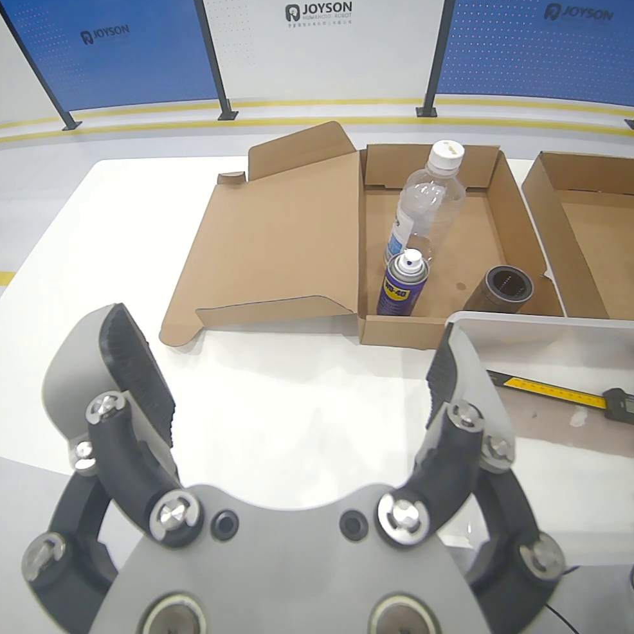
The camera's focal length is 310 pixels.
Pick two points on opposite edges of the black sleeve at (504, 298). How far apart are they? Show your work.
True size: about 4.9 cm
Endpoints: (480, 281), (520, 309)
Apparent size = sqrt((520 - 480)^2 + (309 - 281)^2) = 49 px
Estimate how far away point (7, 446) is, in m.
0.368
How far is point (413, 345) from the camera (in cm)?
37.3
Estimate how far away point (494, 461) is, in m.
0.078
